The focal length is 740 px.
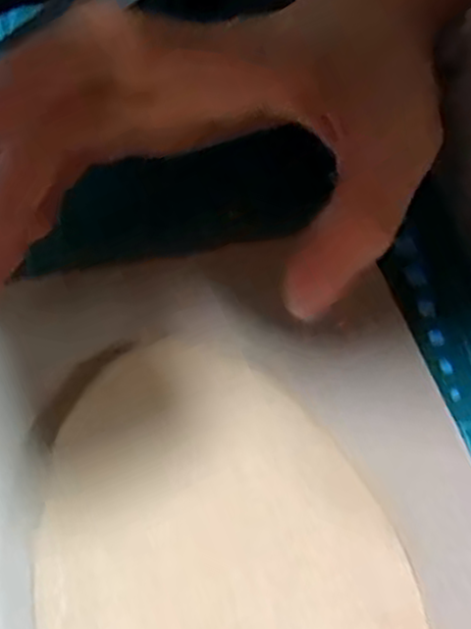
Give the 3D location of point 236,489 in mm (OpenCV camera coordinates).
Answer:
(-1, 44, 205)

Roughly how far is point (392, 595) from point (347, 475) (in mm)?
30

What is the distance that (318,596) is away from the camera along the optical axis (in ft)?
0.648

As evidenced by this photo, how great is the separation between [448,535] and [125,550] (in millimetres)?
89

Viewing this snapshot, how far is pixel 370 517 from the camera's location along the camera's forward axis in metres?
0.212

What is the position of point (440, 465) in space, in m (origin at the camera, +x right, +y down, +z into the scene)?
(0.056, 0.041, 0.230)

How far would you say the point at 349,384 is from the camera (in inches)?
9.25

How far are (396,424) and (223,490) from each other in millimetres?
59

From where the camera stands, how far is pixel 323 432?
8.72 inches

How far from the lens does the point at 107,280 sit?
0.239 meters

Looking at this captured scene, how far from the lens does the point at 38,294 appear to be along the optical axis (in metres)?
0.227

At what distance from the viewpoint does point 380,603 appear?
0.659ft

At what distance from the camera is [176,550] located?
0.193m

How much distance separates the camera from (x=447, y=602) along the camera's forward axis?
214mm

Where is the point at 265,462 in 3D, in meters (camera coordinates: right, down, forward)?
(0.006, 0.038, 0.211)

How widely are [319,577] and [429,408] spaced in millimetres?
66
